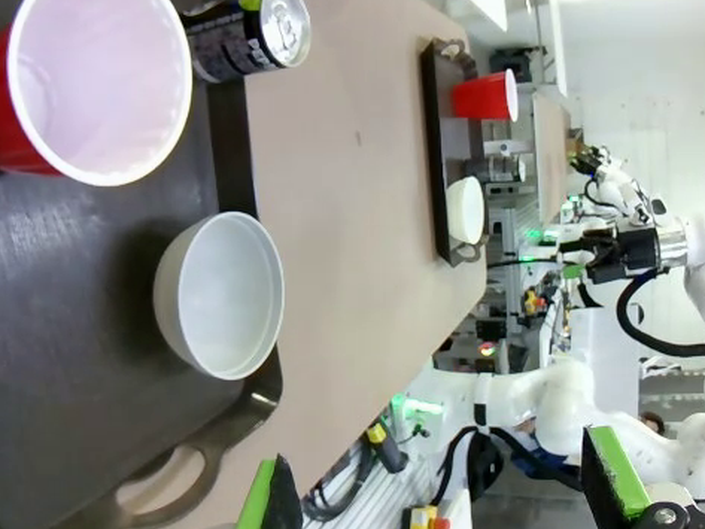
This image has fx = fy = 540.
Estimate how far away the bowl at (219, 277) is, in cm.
36.3
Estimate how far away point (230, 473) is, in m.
0.42
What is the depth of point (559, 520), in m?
3.52
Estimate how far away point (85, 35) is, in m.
0.22
